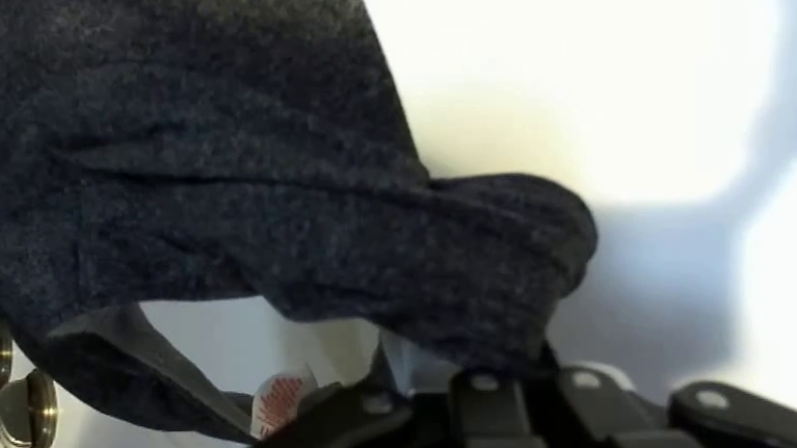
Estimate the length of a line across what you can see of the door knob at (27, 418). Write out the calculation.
Physical span: about 5.3 cm
Edge pixels: (27, 375), (27, 447)
Span in the image = 447 - 375 = 72 px
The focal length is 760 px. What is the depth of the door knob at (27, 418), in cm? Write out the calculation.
Depth = focal length * physical span / span in the image = 760 * 5.3 / 72 = 55.9 cm
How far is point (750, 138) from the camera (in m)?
0.220
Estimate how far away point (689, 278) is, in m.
0.231
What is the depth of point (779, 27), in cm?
21.4
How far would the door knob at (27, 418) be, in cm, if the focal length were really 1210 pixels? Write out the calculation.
Depth = focal length * physical span / span in the image = 1210 * 5.3 / 72 = 89.1 cm
